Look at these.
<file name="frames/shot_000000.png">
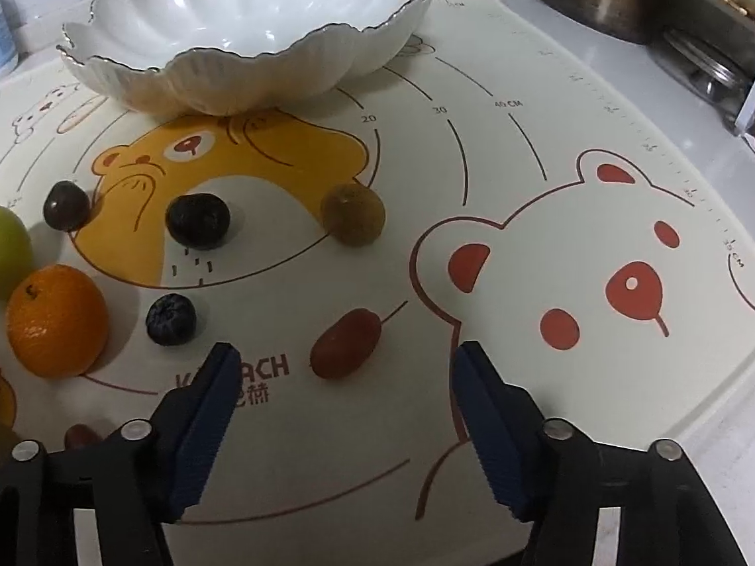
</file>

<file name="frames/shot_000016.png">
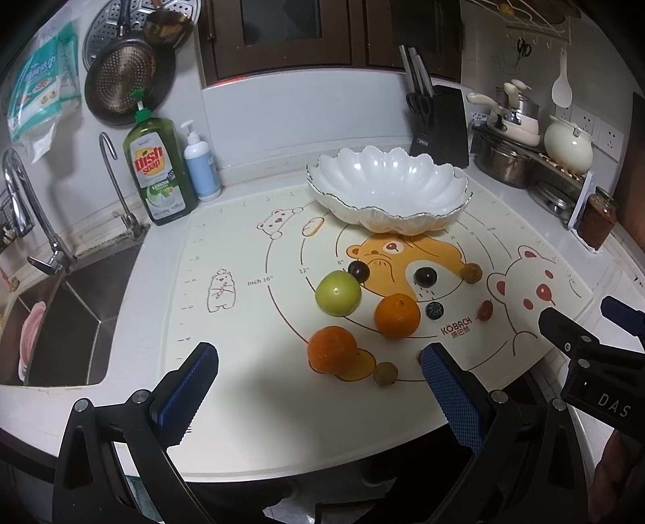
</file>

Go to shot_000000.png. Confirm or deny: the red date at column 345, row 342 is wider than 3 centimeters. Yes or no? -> no
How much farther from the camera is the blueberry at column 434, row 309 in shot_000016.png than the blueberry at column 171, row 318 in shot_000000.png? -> 10.8 centimeters
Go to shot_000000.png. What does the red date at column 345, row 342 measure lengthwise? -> 3.3 centimeters
